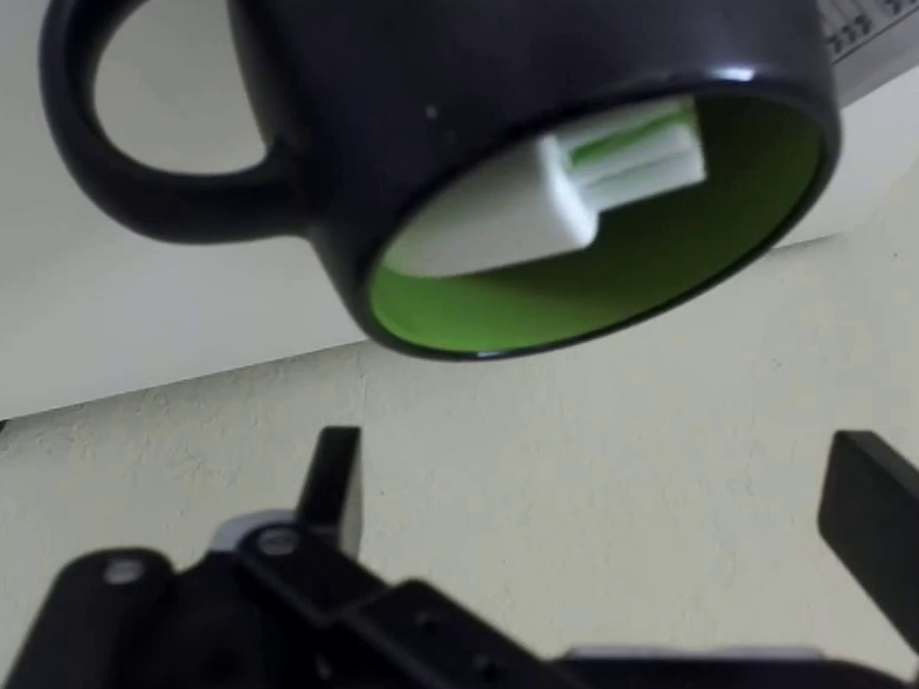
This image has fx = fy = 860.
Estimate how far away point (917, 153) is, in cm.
41.3
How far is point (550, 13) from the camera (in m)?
0.118
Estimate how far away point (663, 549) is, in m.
0.408
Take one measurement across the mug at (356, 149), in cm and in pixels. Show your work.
Physical size ≈ 12.9 cm
Edge pixels: (57, 149), (838, 149)
Apparent size = 838 - 57 = 781 px
